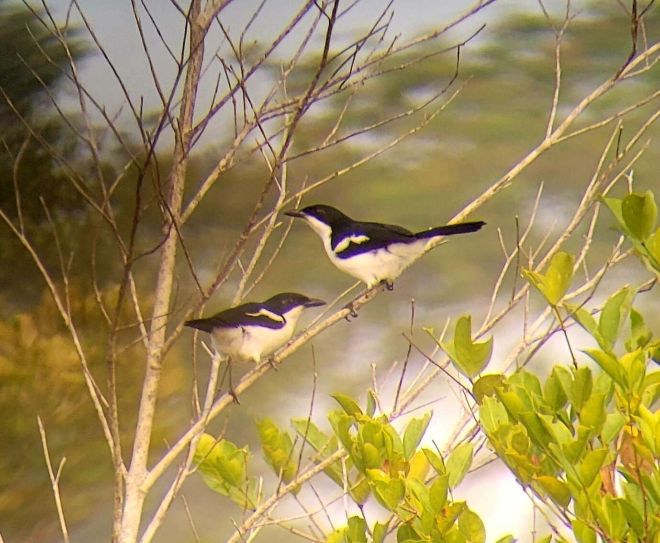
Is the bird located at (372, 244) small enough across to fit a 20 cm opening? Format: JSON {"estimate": true}
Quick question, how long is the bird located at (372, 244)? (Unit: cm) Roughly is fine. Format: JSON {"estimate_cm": 19}
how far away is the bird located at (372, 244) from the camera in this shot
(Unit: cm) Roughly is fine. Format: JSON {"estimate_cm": 114}
